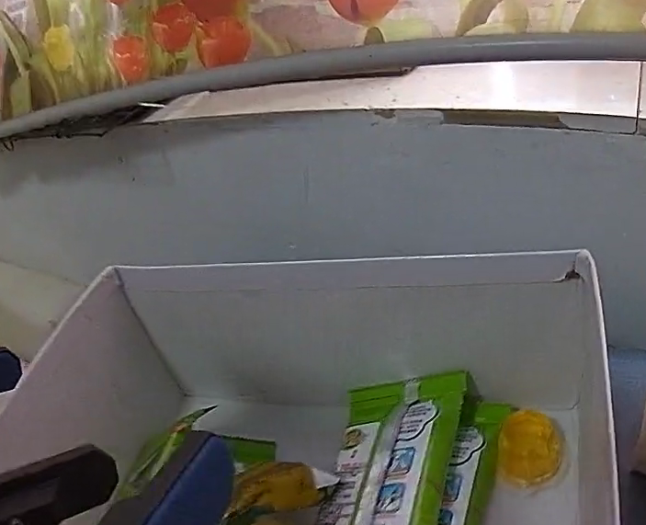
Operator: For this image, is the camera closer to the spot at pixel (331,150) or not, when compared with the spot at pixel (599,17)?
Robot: no
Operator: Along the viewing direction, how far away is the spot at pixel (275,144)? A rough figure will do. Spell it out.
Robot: forty-nine centimetres
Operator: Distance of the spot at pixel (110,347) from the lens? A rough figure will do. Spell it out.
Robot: thirty-four centimetres
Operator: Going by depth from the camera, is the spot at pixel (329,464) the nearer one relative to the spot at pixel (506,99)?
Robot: yes
